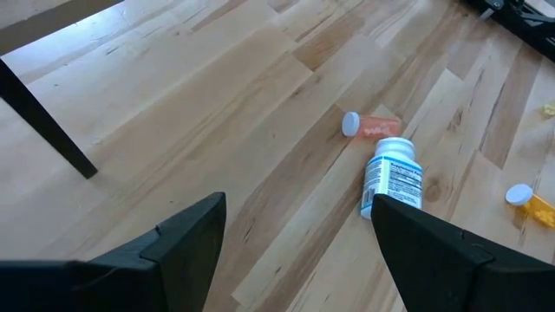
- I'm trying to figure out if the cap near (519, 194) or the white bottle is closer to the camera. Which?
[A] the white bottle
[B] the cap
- [A] the white bottle
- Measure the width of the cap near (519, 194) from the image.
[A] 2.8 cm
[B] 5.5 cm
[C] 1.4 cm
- [A] 2.8 cm
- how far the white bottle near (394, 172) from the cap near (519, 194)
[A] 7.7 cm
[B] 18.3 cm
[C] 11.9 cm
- [B] 18.3 cm
